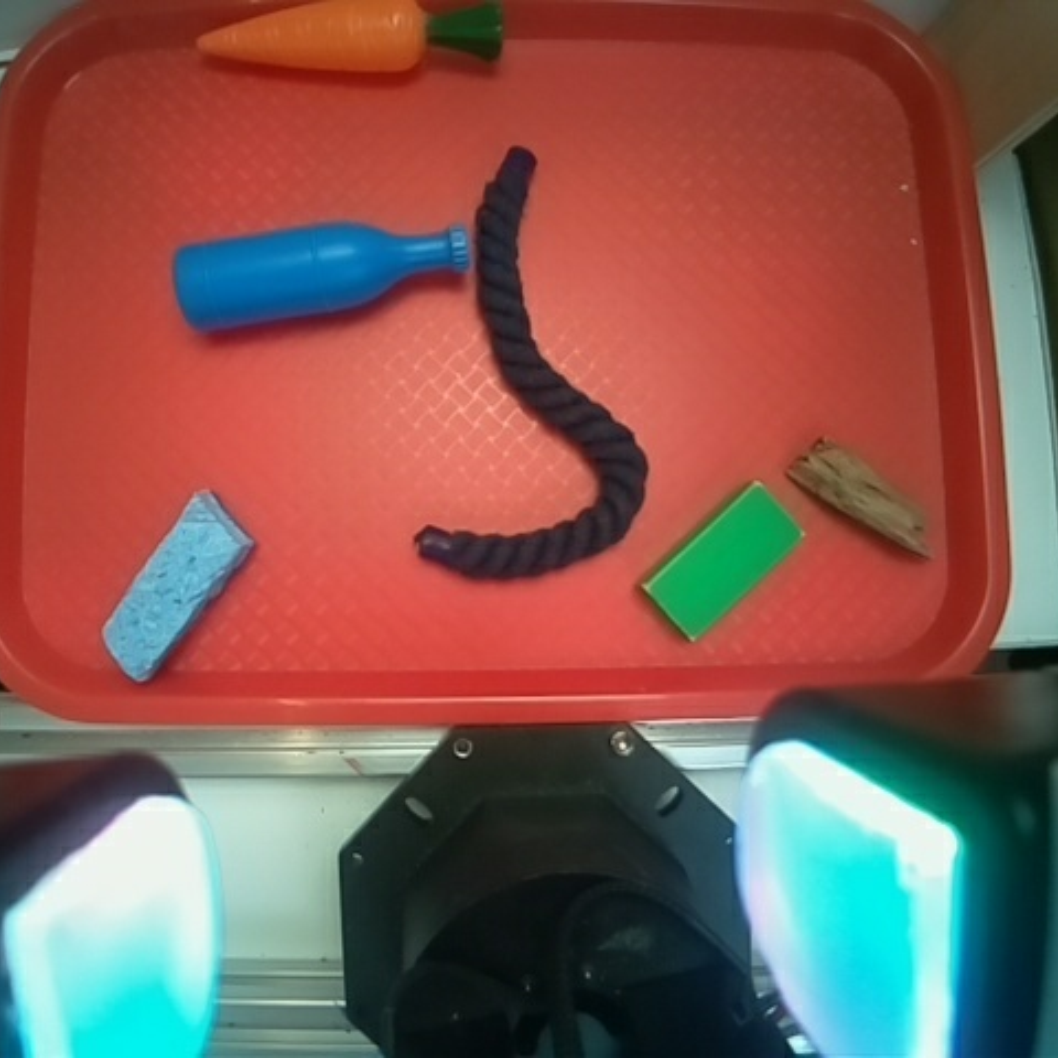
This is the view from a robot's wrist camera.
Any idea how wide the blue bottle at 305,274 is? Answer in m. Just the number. 0.032
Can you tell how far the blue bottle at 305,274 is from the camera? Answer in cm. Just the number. 26.9
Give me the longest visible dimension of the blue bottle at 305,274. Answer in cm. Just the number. 11.1
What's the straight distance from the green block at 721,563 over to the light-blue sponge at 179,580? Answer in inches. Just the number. 8.2
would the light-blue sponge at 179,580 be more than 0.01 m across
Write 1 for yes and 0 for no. 1
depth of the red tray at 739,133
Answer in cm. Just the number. 30.3
